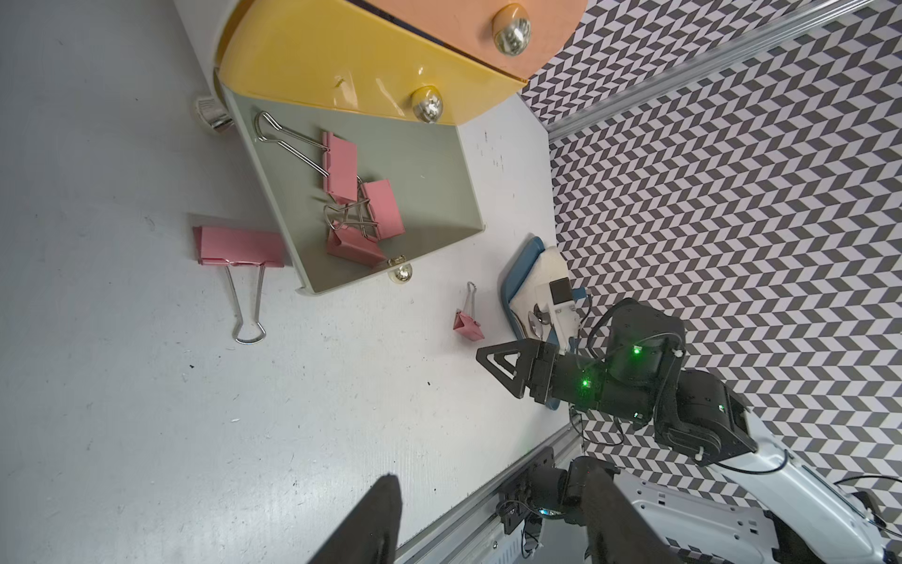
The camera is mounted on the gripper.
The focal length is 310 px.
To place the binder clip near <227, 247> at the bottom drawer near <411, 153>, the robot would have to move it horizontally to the right in the image.
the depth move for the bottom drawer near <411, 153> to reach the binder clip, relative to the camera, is closer
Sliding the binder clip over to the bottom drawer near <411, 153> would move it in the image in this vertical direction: up.
